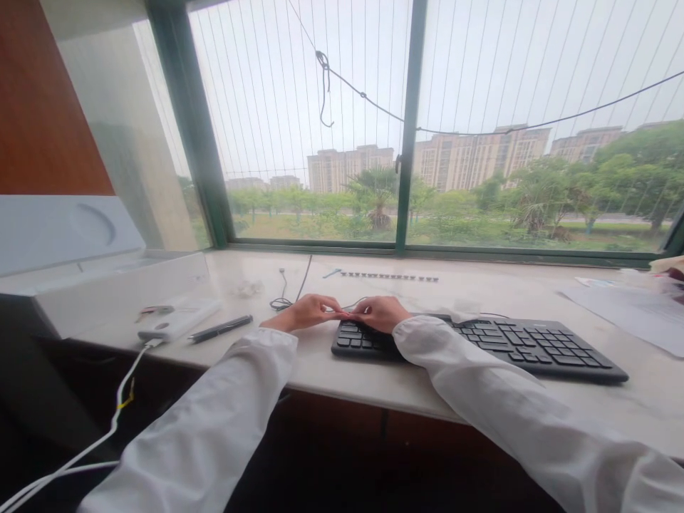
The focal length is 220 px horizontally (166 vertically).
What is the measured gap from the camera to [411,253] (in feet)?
3.059

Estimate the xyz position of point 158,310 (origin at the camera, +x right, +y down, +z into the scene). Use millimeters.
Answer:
(-445, 172, 557)

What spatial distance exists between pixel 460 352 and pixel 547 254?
87.4cm

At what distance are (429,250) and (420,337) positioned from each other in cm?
67.1

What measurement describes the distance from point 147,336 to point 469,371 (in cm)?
54.1

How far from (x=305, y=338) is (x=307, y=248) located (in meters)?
0.799

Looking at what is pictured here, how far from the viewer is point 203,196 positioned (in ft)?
3.661

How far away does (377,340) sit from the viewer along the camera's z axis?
378 millimetres

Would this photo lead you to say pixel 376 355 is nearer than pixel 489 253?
Yes

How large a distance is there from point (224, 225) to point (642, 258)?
5.766ft

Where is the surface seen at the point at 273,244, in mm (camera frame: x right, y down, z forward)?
(-364, -82, 1203)

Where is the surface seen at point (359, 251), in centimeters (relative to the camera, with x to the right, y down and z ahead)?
(8.7, -3.4, 108.7)

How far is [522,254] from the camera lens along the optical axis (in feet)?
2.786

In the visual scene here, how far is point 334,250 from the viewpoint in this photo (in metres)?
1.153

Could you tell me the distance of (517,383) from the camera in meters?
0.236

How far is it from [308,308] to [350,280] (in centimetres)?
30.5

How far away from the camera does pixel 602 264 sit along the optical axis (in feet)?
2.539

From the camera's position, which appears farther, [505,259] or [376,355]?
[505,259]

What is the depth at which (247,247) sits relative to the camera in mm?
1255

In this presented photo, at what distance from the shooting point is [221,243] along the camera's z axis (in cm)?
124.4
